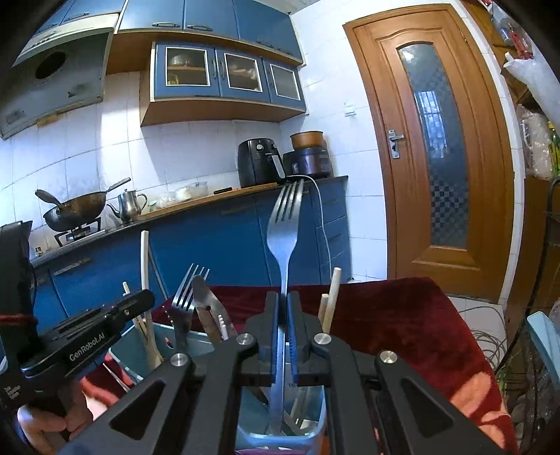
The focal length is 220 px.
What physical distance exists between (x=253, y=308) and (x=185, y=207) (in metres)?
0.456

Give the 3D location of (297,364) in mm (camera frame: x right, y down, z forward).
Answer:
(6, 45, 70)

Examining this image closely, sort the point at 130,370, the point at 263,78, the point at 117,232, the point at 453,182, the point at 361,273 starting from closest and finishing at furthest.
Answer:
the point at 130,370, the point at 117,232, the point at 453,182, the point at 263,78, the point at 361,273

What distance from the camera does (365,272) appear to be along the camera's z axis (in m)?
1.508

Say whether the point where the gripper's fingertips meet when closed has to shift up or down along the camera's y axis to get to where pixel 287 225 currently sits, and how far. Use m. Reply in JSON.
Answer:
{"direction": "up", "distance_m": 0.049}

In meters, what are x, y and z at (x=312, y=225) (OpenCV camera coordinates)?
(0.174, -0.099, 1.178)

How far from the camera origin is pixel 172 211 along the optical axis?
0.631 m

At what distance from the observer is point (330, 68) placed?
1.110 metres

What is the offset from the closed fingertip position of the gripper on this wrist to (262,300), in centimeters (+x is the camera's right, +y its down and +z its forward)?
(-3.6, 7.5, 27.9)

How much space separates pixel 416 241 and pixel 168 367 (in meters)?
1.417

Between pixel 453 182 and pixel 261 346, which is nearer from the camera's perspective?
pixel 261 346

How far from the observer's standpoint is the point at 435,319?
24.2cm

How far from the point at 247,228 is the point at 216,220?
151 millimetres

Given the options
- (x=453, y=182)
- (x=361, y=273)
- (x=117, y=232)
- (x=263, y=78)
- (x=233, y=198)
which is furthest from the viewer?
(x=361, y=273)

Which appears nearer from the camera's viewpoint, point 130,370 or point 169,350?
point 130,370

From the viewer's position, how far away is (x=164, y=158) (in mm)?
1032

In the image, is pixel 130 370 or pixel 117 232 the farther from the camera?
pixel 117 232

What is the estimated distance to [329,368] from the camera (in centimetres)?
6.5

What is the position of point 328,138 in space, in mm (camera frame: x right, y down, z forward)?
(340, -741, 1362)

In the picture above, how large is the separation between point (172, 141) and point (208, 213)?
68.5 cm

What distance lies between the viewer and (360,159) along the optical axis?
1266 mm

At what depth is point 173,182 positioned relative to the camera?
108.9cm

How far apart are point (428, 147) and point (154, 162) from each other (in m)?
1.559

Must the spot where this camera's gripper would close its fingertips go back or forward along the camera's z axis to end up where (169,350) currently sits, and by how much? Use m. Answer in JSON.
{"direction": "forward", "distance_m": 0.053}

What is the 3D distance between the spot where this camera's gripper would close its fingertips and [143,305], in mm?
128

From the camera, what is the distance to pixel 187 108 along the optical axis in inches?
35.23

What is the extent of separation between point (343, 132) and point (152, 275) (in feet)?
4.502
